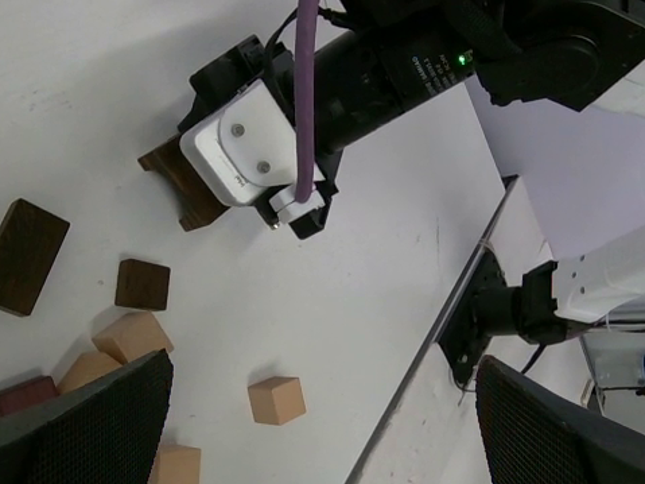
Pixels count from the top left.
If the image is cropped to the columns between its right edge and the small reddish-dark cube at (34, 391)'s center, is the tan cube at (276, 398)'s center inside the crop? yes
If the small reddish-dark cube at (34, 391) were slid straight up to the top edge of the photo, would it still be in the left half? yes
